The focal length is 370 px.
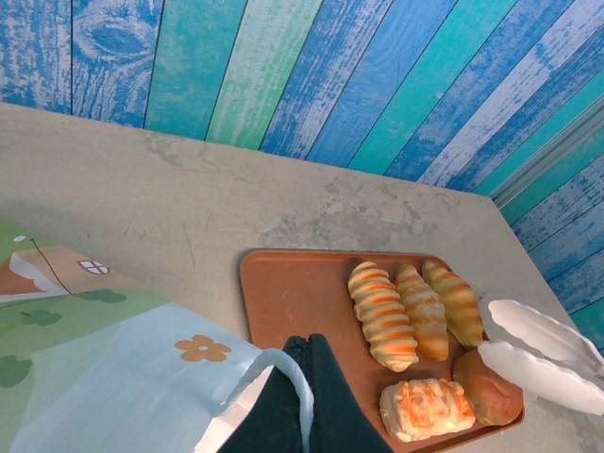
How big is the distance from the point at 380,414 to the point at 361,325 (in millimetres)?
110

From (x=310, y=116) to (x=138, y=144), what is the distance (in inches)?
10.94

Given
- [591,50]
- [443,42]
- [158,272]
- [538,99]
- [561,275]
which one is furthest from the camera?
[561,275]

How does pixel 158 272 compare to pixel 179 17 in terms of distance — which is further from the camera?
pixel 179 17

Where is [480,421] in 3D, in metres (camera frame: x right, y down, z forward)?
(0.225, 0.247, 0.464)

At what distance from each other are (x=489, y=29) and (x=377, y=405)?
578 mm

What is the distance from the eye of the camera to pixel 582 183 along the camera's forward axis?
785 mm

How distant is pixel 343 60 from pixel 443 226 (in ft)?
1.222

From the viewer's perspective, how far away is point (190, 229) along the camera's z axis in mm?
468

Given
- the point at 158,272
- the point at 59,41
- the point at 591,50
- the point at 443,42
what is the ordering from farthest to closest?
the point at 591,50, the point at 443,42, the point at 59,41, the point at 158,272

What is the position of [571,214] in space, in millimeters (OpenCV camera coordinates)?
(587, -27, 799)

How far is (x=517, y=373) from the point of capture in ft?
0.913

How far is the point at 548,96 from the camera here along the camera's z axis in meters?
0.717

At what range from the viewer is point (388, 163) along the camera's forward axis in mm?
763

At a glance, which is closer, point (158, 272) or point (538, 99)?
point (158, 272)

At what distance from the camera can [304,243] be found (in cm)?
54.0

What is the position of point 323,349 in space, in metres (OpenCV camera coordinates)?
(0.004, 0.028, 0.083)

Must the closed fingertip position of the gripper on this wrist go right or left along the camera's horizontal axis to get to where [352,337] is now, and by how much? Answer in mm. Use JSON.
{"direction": "right", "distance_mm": 61}

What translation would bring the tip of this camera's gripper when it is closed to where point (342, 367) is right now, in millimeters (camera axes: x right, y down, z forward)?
(45, 133, 340)

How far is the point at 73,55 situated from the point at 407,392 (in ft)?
1.877

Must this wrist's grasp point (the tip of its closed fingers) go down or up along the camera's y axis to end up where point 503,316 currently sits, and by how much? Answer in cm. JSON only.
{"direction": "down", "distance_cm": 4.9}

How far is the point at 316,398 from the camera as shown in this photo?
0.064 metres

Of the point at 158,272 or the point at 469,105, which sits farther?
the point at 469,105

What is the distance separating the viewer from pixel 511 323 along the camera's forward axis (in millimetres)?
331

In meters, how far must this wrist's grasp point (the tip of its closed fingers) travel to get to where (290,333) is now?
0.351

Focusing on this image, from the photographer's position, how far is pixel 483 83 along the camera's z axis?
65.7cm

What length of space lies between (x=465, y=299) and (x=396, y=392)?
8.14 inches
